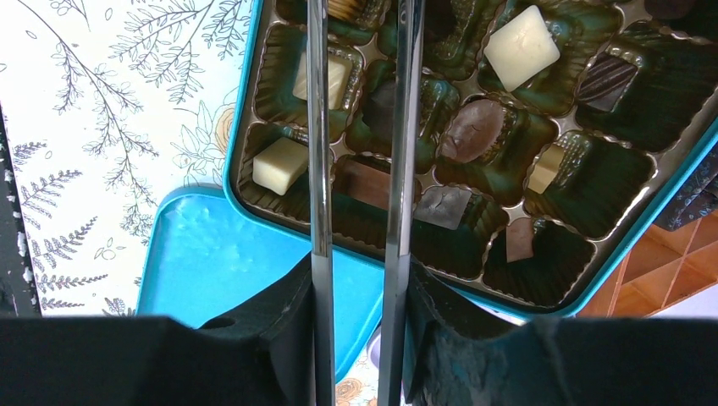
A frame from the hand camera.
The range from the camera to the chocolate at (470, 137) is 0.187 m.
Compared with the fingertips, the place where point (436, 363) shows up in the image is lower.
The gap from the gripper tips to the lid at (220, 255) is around 0.138 m.
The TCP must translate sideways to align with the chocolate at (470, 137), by 0.056 m to the right.
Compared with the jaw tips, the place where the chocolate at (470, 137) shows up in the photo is higher.
